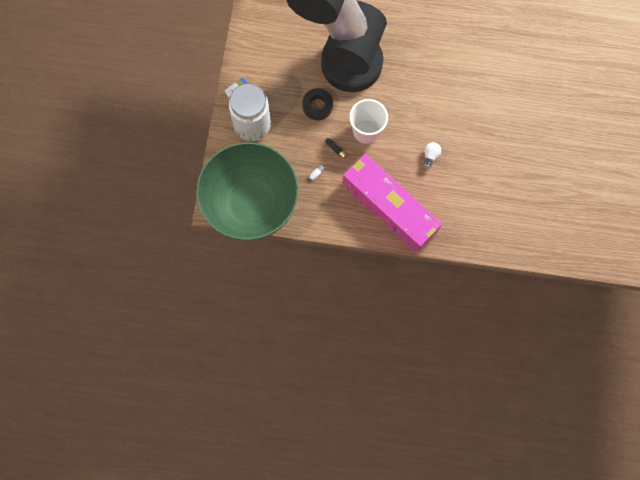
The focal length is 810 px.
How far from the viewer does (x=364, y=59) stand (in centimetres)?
153.1

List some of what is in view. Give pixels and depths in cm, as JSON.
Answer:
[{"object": "cup", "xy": [368, 120], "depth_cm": 165.2}, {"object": "bulb", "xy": [431, 154], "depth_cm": 161.1}]

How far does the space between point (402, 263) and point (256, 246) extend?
0.407m

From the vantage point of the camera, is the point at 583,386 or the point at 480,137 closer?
the point at 480,137

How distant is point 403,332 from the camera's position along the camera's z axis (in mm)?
2182

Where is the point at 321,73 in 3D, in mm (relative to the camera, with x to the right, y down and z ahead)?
(3, -348, 1682)

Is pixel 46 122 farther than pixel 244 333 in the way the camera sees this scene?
Yes

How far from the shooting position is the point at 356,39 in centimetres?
152.3

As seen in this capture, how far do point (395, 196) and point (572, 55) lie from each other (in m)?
0.514

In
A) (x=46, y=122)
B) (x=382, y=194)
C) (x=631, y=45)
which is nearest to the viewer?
(x=382, y=194)

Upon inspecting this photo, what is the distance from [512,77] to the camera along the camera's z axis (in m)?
1.685

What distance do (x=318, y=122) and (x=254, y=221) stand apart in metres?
0.248

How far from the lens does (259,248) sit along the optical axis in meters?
2.234

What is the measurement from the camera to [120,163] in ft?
7.510

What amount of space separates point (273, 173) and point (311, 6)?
0.343 meters

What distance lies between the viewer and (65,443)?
2099mm

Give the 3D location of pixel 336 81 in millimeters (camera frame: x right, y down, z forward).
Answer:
(34, -323, 1643)

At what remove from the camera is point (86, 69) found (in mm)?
2358
